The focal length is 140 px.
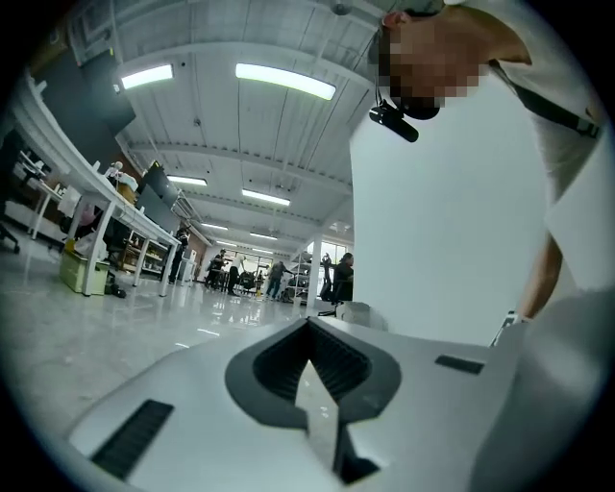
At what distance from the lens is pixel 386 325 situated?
72.0cm

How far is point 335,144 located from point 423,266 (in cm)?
275.0

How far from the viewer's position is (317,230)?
18.204 ft

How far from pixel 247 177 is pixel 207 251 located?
3922 millimetres

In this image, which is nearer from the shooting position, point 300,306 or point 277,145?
point 277,145

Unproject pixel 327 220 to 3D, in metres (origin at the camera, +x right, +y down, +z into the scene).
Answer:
(0.693, -0.904, 4.962)

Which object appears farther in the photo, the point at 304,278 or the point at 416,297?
the point at 304,278

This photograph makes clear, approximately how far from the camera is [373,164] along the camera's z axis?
117.9cm

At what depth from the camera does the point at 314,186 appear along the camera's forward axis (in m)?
3.69

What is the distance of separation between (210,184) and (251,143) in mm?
2193

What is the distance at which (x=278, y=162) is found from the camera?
9.739 feet

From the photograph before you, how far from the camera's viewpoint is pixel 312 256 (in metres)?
5.42

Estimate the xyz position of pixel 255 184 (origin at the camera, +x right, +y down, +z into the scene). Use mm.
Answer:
(-1460, -1753, 3747)

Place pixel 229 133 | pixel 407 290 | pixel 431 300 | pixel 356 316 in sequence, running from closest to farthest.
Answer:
pixel 431 300 → pixel 407 290 → pixel 356 316 → pixel 229 133

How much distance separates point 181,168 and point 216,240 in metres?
3.12

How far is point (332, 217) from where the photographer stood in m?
4.57

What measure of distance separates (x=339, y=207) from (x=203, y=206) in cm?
495.6

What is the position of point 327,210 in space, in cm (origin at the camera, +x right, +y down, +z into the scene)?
(65.8, -117.7, 468.2)

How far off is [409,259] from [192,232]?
284.59 inches

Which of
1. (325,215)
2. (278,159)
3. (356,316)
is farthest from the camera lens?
(325,215)

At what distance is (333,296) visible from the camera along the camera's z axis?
239.6 centimetres

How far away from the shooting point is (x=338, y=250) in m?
5.63

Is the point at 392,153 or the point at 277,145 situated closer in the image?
the point at 392,153
